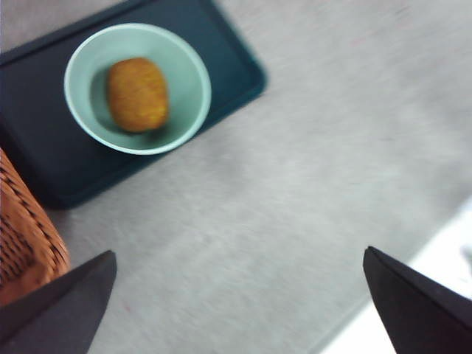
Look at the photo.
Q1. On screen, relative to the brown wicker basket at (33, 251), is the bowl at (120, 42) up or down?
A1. up

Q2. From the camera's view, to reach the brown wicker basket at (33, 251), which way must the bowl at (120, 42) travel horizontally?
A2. left

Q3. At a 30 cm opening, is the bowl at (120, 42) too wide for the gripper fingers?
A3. no

